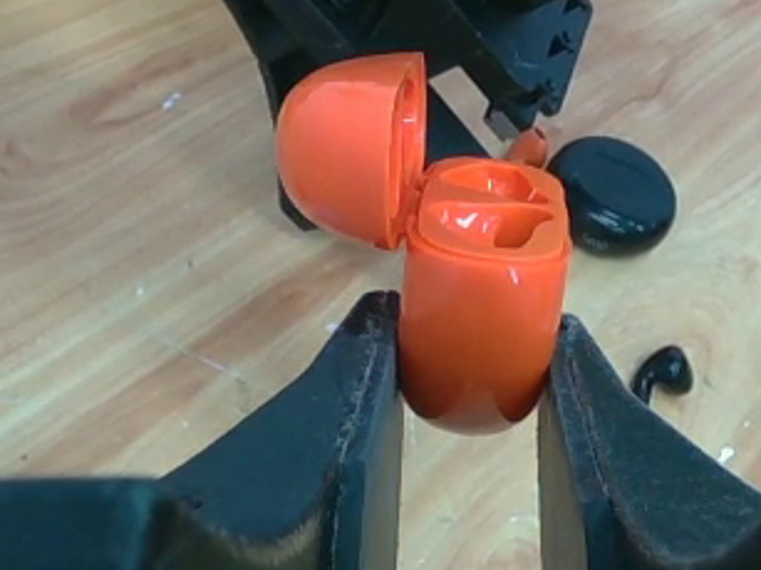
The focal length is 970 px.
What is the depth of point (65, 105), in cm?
31.8
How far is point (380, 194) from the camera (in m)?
0.110
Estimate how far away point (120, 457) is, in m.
0.248
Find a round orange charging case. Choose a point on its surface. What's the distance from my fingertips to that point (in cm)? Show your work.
Where the fingertips would meet: at (474, 327), depth ≈ 14.9 cm
Round orange charging case: at (482, 224), depth ≈ 11.6 cm
Ahead = object depth - fingertip depth = 11.6 - 14.9 = -3.3 cm
Right of the fingertips ≈ 0.1 cm
Down from the fingertips ≈ -1.6 cm
Total distance = sqrt(ahead^2 + right^2 + down^2) = sqrt((-3.3)^2 + 0.1^2 + (-1.6)^2) = 3.7 cm
